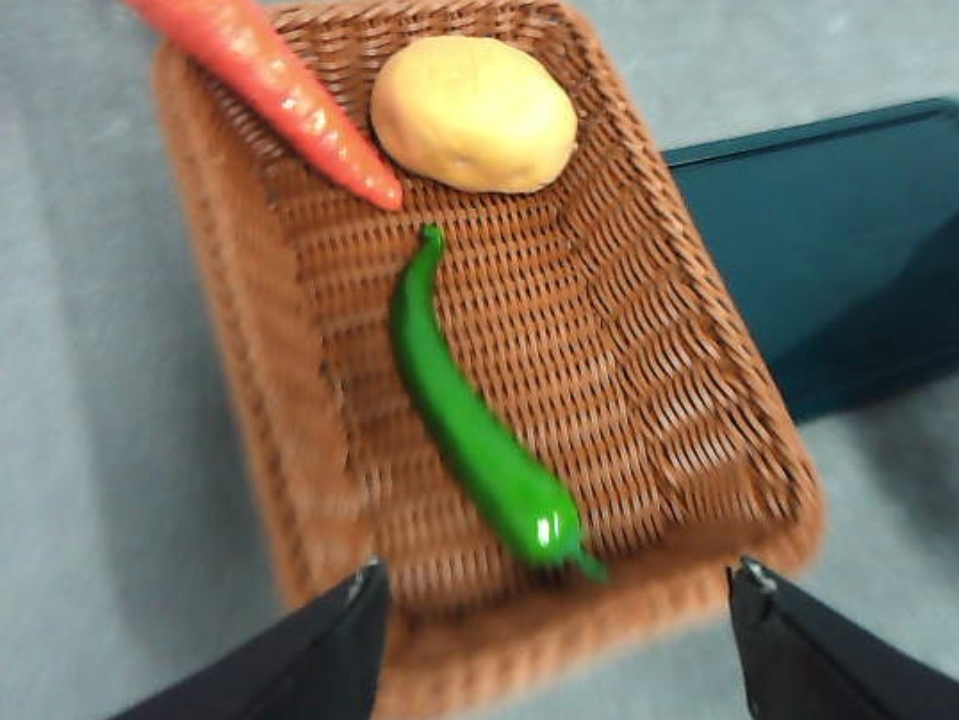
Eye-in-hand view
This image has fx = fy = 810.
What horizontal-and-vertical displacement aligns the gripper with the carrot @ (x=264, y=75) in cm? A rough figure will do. 12 centimetres left and 9 centimetres up.
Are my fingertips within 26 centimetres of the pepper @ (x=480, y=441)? Yes.
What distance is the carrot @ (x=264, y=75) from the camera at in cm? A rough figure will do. 32 centimetres.
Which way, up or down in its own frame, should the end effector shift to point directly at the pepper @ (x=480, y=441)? Down.
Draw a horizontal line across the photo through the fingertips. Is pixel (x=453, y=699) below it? Yes.
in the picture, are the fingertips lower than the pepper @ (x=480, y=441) Yes.
